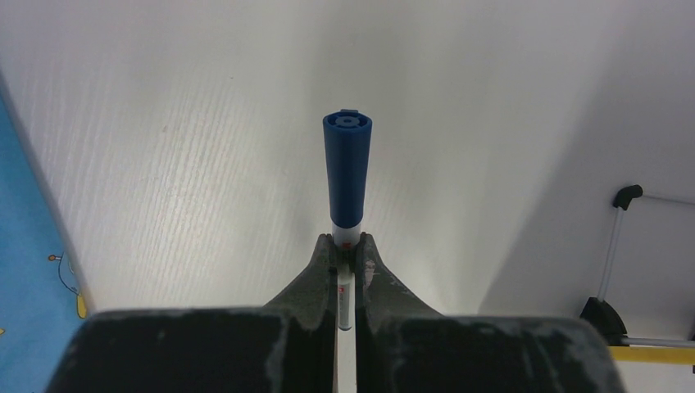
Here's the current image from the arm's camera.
Which one is closer up, the spot at pixel (56,79) or the spot at pixel (550,231)?
spot at pixel (56,79)
Is the spot at pixel (474,248) nearer to the point the photo was taken from than the spot at pixel (53,343)? Reply YES or NO.
NO.
Is the spot at pixel (449,56) less than 3.7 inches from the camera? Reply YES or NO.
NO.
The spot at pixel (135,62) nearer to the lens than the spot at pixel (510,61)? Reply YES or NO.
YES.
